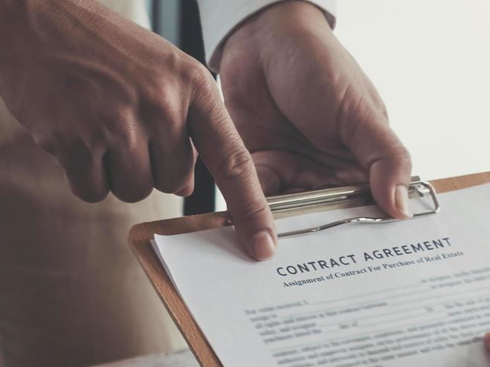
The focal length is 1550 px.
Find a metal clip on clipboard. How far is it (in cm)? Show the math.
Position in the image: (344, 203)
Edges: (270, 210), (439, 197)
Span in pixels = √((439 - 270)² + (210 - 197)²) = 169 px
Physical span ≈ 9.1 cm
Depth = focal length · physical span / span in pixels = 1550 · 9.1 / 169 = 83.5 cm
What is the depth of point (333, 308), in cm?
77.0
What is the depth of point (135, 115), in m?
0.804
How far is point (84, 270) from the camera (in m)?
1.122
